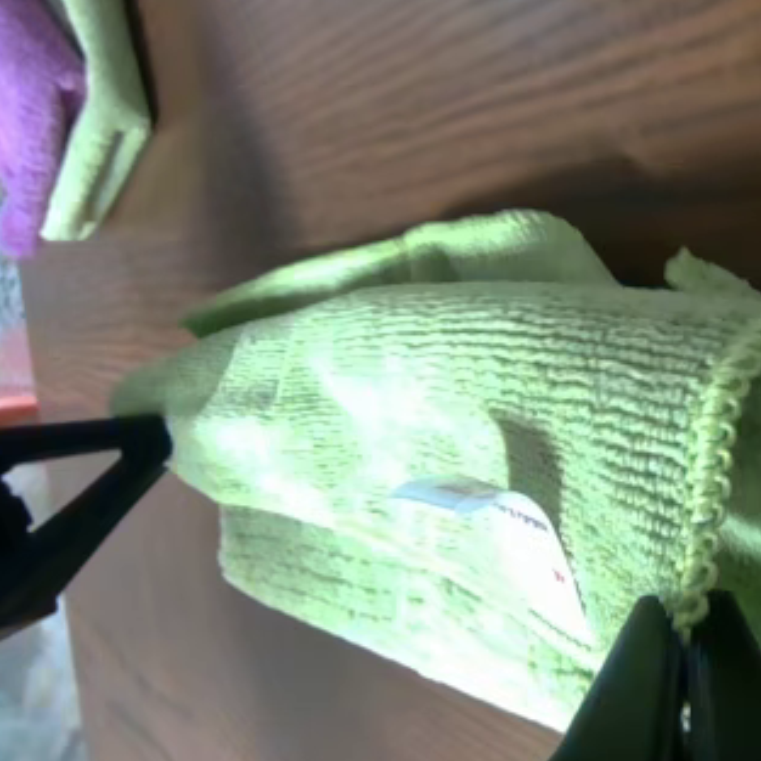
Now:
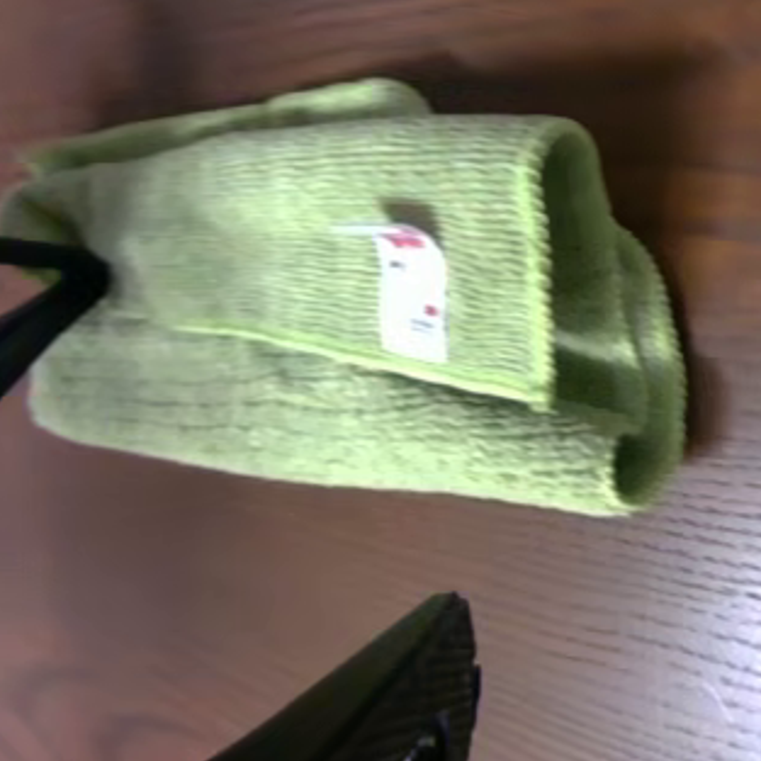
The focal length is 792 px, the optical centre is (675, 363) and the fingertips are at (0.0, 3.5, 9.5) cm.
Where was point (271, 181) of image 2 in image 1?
[383, 359]
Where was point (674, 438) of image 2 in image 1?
out of view
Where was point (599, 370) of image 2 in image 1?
out of view
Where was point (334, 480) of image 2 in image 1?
[519, 712]
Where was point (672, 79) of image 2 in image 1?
out of view
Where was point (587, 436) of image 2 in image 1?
out of view
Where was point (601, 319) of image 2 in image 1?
out of view
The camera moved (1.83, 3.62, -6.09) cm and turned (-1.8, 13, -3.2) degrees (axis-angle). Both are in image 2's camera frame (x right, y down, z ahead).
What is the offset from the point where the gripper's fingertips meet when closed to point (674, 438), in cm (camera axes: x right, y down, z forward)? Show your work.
Match in image 1: out of view, so can't triangulate
Estimated depth ≈ 18.4 cm
Right of the camera = (x - centre x) * depth / focal length = (674 - 675) * 18.4 / 792 = 0.0 cm
Down from the camera = (y - centre y) * depth / focal length = (438 - 363) * 18.4 / 792 = 1.7 cm
From the fingertips = (right, down, depth) - fingertips = (0.0, 1.7, 18.4) - (0.0, 3.5, 9.5) = (0.0, -1.8, 8.9) cm
If I closed now, would that point be between the fingertips? no
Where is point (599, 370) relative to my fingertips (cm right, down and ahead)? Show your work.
Match in image 1: out of view, so can't triangulate
Estimated depth ≈ 18.5 cm
Right of the camera = (x - centre x) * depth / focal length = (599 - 675) * 18.5 / 792 = -1.8 cm
Down from the camera = (y - centre y) * depth / focal length = (370 - 363) * 18.5 / 792 = 0.2 cm
From the fingertips = (right, down, depth) - fingertips = (-1.8, 0.2, 18.5) - (0.0, 3.5, 9.5) = (-1.8, -3.3, 9.0) cm
If I closed now, would that point be between the fingertips? no
